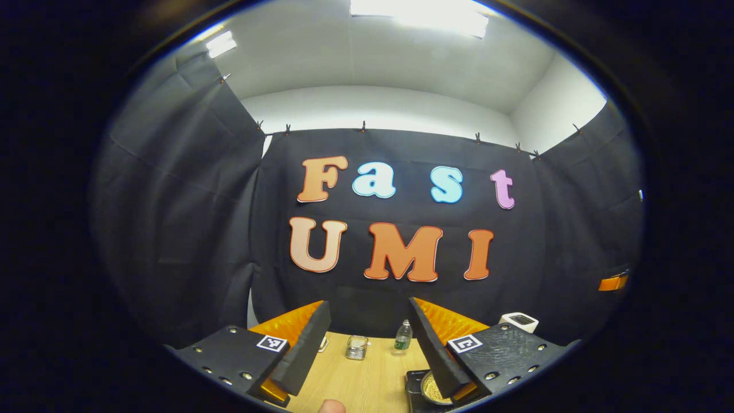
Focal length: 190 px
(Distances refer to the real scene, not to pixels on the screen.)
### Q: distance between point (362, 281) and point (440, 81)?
1.748 meters.

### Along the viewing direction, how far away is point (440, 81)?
1.065 meters.

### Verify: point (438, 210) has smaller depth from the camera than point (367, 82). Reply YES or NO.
YES.

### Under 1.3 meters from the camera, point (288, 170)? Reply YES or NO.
YES.

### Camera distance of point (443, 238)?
0.820 meters.

